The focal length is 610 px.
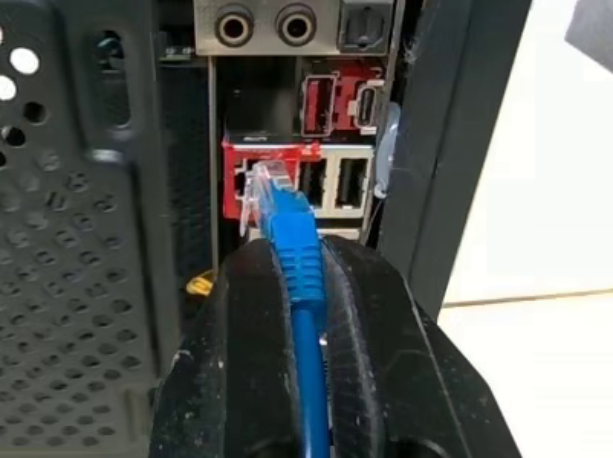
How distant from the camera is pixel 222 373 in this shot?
0.065 metres

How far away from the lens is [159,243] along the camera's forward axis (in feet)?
0.476

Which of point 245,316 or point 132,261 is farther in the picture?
point 132,261

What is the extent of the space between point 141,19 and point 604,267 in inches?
10.63

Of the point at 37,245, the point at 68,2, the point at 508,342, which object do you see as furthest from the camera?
the point at 508,342

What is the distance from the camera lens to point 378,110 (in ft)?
0.441

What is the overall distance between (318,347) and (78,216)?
77mm

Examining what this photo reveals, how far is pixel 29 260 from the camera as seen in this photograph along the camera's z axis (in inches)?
5.59

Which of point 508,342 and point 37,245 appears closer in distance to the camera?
point 37,245

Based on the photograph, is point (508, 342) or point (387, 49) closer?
point (387, 49)

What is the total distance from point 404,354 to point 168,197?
0.274 ft

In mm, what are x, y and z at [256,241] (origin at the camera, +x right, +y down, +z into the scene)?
(-8, 2, 93)

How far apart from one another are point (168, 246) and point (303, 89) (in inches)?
1.99

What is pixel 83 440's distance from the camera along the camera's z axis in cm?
19.1

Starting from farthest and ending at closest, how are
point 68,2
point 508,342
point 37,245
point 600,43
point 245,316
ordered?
point 600,43
point 508,342
point 37,245
point 68,2
point 245,316

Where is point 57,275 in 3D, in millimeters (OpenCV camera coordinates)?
(-63, 12, 146)

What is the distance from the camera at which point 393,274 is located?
80 millimetres

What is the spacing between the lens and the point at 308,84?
12.9 cm

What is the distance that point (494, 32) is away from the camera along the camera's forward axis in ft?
0.408

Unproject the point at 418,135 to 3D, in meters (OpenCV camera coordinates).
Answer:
(0.025, -0.021, 0.139)

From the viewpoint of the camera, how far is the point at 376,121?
0.136 m

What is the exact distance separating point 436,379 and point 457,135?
0.084 m
